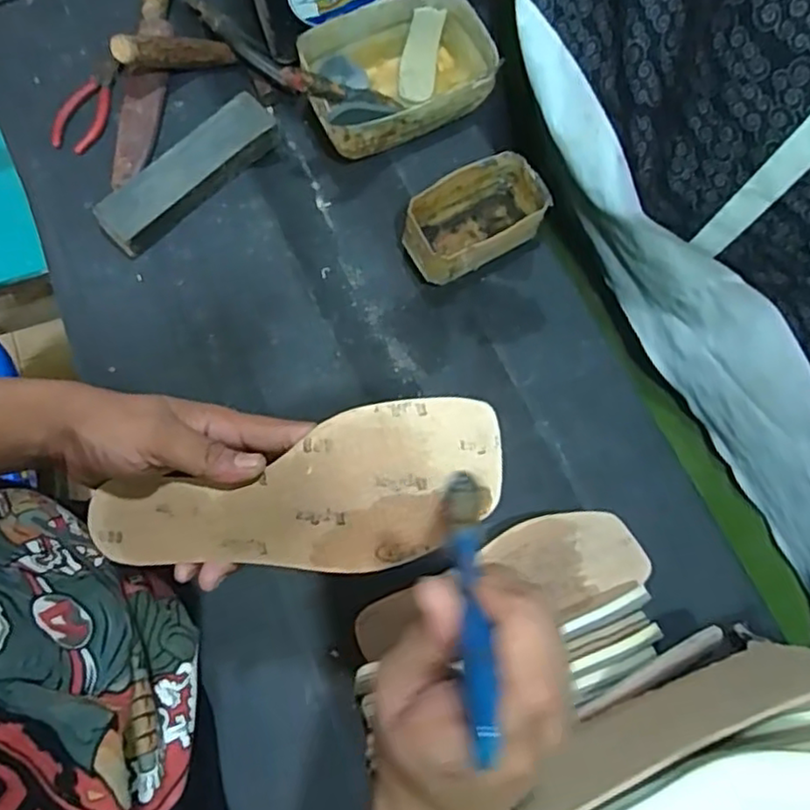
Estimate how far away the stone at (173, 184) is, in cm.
64.7
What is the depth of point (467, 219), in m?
0.589
